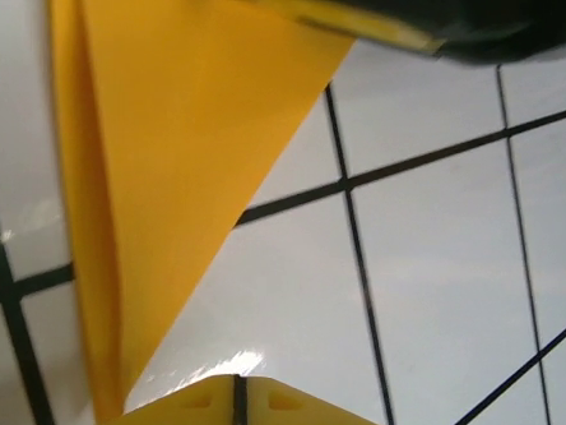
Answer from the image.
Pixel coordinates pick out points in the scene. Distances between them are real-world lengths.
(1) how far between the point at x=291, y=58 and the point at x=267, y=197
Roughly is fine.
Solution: 4cm.
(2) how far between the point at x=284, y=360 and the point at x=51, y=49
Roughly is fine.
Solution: 10cm.
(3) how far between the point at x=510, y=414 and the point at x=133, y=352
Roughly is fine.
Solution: 17cm.
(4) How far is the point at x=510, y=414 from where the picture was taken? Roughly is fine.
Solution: 22cm.
